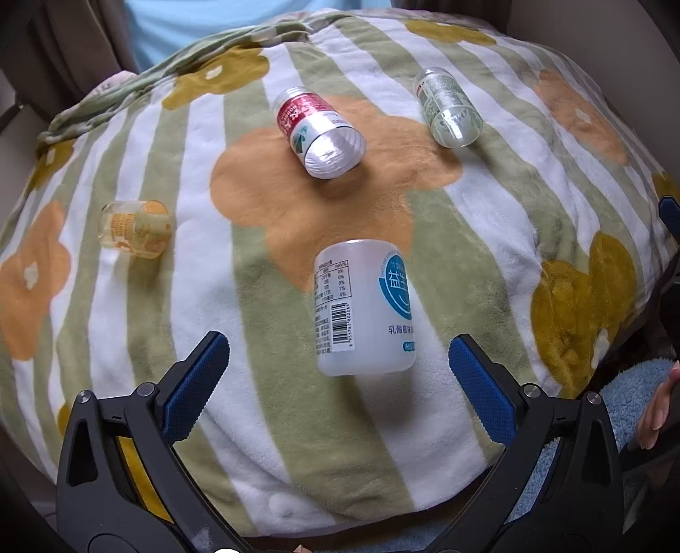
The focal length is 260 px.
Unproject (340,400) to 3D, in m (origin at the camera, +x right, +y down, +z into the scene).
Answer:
(0.000, 0.097, 0.164)

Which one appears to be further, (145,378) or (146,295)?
(146,295)

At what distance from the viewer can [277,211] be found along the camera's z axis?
241mm

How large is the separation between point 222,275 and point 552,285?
0.30 metres

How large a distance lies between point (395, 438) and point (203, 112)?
49.0 cm

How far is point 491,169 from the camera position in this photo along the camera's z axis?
24.1cm

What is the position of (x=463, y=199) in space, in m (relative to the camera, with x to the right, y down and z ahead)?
(0.117, -0.059, 0.226)

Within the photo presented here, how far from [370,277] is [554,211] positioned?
23.6 centimetres

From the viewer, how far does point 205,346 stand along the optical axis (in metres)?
0.10

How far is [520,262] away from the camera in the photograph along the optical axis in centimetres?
18.9

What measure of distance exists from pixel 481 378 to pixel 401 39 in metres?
0.58

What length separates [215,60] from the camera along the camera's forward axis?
16.39 inches

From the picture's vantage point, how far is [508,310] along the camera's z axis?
180 millimetres

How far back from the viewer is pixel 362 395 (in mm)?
165

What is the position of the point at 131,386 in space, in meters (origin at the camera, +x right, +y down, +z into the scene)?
(-0.192, 0.116, 0.162)

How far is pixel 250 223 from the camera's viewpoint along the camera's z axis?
235 millimetres

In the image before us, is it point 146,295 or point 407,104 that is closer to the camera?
point 146,295

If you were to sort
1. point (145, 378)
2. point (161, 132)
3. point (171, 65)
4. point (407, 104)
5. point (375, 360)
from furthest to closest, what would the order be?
point (171, 65)
point (161, 132)
point (407, 104)
point (145, 378)
point (375, 360)

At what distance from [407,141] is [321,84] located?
199 millimetres

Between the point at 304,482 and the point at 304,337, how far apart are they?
0.370 feet

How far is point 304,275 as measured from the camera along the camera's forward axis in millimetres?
210

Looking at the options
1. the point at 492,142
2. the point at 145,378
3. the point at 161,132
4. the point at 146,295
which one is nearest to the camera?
the point at 145,378

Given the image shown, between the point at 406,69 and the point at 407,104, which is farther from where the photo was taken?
the point at 406,69
